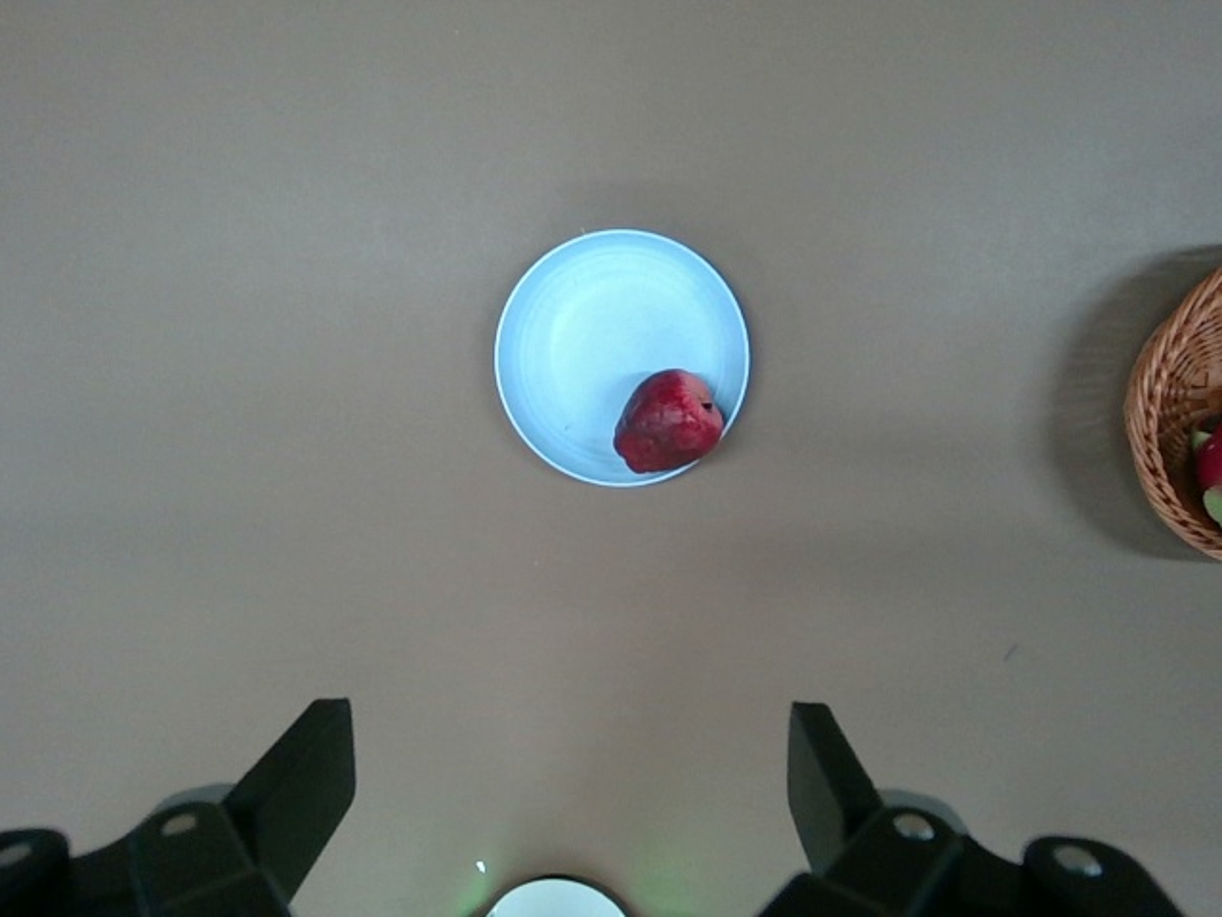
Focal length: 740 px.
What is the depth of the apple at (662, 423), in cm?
56.3
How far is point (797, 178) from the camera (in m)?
0.570
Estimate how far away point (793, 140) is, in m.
0.565
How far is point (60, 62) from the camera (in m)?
0.586
